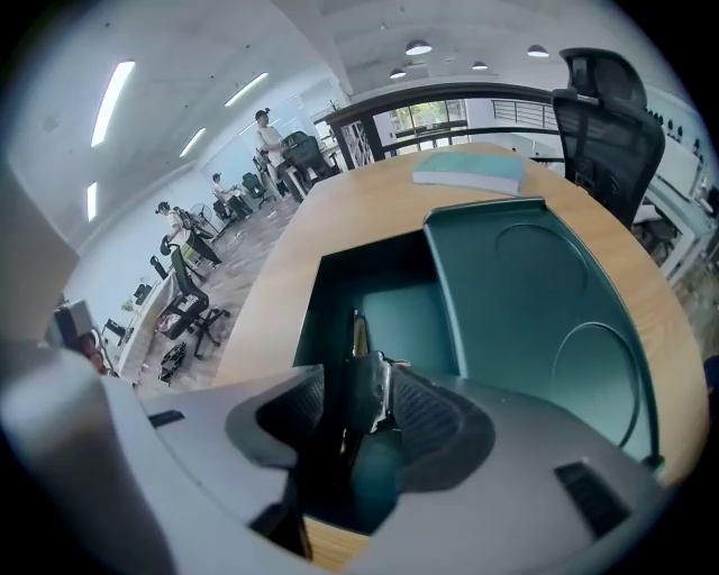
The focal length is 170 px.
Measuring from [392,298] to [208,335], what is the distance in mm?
2202

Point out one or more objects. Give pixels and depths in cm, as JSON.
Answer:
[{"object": "container", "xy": [396, 307], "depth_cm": 18.2}, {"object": "teal book", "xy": [470, 172], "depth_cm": 27.9}]

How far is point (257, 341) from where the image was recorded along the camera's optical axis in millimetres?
239

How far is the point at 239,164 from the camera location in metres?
3.58

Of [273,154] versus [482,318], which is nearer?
[482,318]

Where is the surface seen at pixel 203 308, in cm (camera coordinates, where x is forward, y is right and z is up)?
(142.2, -166.0, -26.0)

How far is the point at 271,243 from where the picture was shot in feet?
8.21

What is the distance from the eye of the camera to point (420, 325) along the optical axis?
16.0 cm

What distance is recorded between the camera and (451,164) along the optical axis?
0.32 metres

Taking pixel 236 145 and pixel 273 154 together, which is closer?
pixel 273 154

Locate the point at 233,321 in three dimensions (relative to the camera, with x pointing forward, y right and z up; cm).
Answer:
(162.5, -142.1, -42.6)

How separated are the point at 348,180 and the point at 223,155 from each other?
5574mm

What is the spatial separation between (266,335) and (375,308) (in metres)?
0.18

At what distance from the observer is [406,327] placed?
164mm

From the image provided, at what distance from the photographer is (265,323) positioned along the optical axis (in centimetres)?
25.7

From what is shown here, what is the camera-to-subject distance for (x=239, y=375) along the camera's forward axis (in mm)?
209

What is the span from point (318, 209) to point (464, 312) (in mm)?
484

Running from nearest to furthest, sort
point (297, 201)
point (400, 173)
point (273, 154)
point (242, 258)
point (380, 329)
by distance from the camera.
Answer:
point (380, 329) → point (400, 173) → point (273, 154) → point (242, 258) → point (297, 201)
